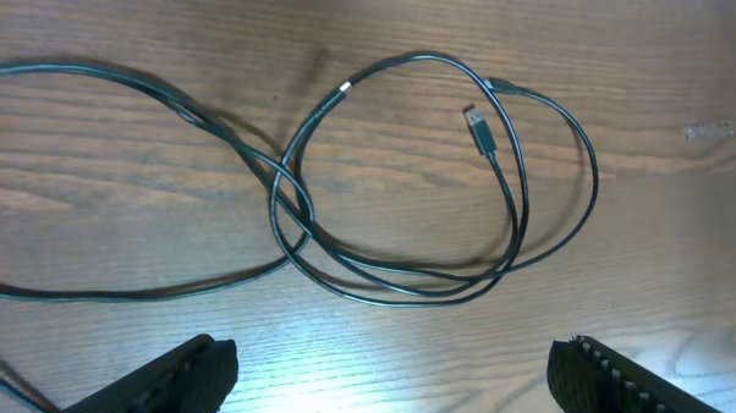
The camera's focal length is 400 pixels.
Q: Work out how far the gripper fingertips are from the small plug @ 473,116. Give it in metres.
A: 0.28 metres.
